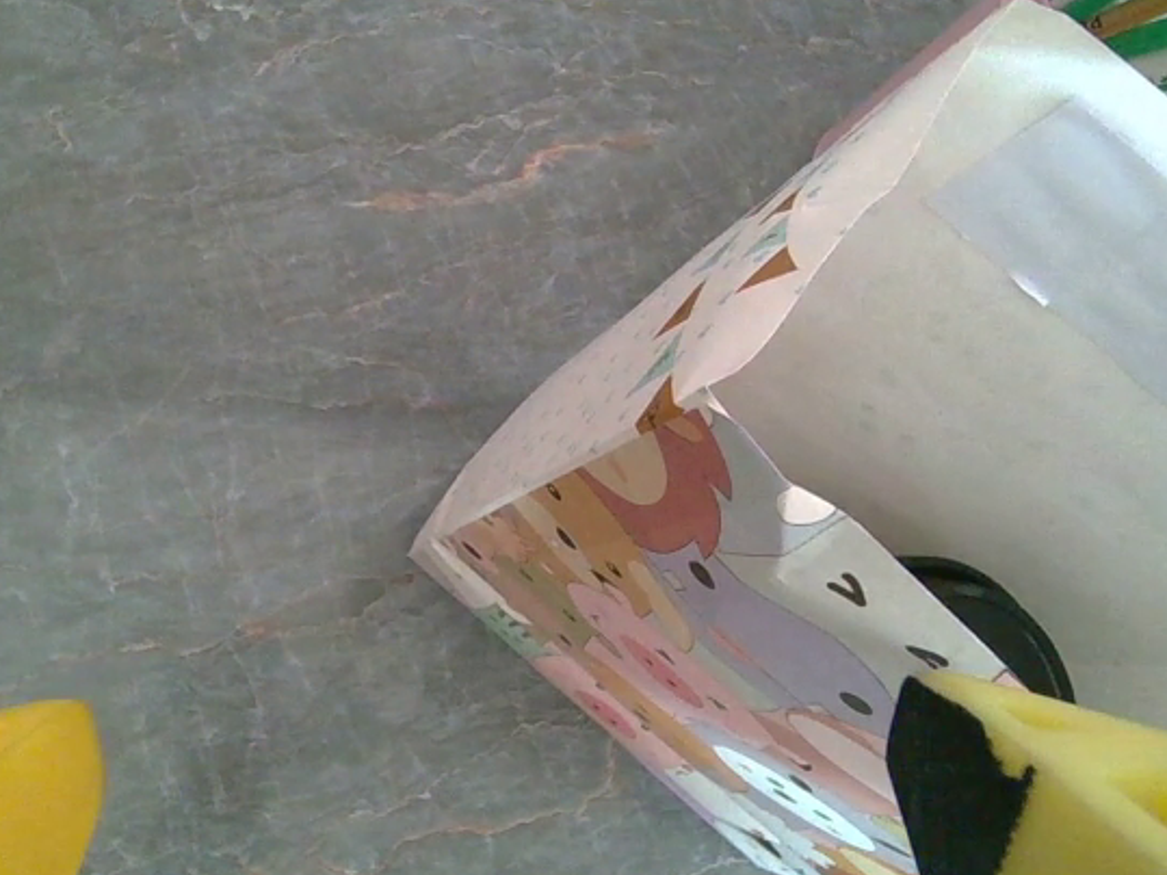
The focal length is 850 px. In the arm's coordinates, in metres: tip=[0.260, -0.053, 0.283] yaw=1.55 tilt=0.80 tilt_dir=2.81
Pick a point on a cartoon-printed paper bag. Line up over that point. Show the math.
Cartoon-printed paper bag: pixel (936, 334)
Going straight down, the gripper lands at: (294, 683)
Gap right in the picture ≈ 0.156 m
Gap up in the picture ≈ 0.094 m
Picture right, in the arm's axes = (cos(yaw), sin(yaw)) = (cos(1.55), sin(1.55)) = (0.021, 1.000)
Picture up, in the arm's axes = (-sin(yaw), cos(yaw)) = (-1.000, 0.021)
Move = gap right × picture right + gap up × picture up = 0.156 × (0.021, 1.000) + 0.094 × (-1.000, 0.021) = (-0.091, 0.158) m
Target = tip + move = (0.260, -0.053) + (-0.091, 0.158) = (0.169, 0.105) m
Distance to move = √((-0.091)² + 0.158²) = 0.182 m
Lined up before moving (within 0.02 m)? 0.182 ≥ 0.02, so no
